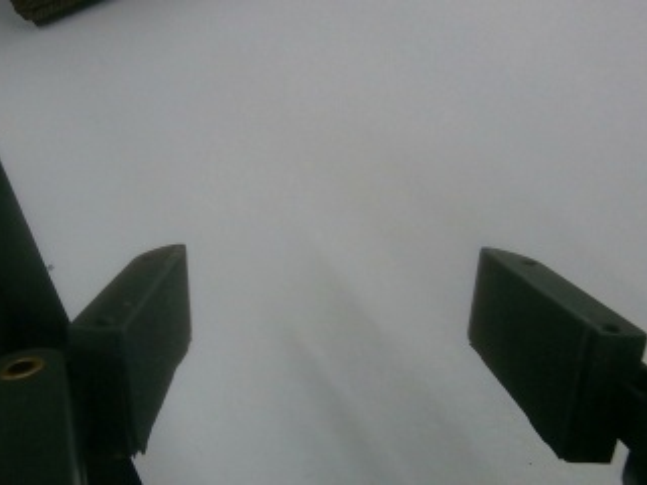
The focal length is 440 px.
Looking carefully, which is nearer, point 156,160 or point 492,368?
point 492,368

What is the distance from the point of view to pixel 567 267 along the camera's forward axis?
0.676 ft

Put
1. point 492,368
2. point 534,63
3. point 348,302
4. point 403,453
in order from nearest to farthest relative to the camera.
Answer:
point 492,368
point 403,453
point 348,302
point 534,63

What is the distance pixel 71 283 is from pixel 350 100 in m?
0.178

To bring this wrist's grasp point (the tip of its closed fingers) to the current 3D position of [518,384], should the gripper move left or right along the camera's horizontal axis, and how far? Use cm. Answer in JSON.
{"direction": "right", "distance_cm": 3.7}

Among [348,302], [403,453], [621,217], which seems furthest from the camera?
[621,217]

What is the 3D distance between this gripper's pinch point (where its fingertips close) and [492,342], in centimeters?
4.2

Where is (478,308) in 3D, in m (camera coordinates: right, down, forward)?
(0.035, 0.015, 0.102)

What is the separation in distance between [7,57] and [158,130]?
5.34 inches

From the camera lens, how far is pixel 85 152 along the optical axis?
23.8cm

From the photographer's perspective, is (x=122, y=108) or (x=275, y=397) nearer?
(x=275, y=397)

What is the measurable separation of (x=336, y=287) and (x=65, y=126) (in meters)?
0.187

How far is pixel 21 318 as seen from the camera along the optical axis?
0.261 meters

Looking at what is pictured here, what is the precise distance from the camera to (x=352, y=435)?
171 mm

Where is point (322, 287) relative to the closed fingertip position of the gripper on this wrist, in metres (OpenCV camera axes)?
(-0.001, 0.014, 0.087)

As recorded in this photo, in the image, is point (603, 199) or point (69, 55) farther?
point (69, 55)

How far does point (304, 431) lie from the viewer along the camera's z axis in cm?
17.1

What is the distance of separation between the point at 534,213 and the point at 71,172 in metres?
0.241

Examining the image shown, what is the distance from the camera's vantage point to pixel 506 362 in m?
0.091

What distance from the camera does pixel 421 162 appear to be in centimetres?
23.5

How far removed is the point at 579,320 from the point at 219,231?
169 mm

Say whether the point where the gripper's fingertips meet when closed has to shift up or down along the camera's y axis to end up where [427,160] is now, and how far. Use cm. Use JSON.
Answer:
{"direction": "up", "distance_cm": 5.0}

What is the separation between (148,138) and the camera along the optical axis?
243 millimetres

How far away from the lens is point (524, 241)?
0.698 ft

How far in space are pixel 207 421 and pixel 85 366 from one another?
0.120 metres

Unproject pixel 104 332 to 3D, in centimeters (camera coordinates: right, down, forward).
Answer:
(-3.3, 1.4, 6.4)

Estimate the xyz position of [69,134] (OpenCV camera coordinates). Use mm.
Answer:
(-148, -63, 245)
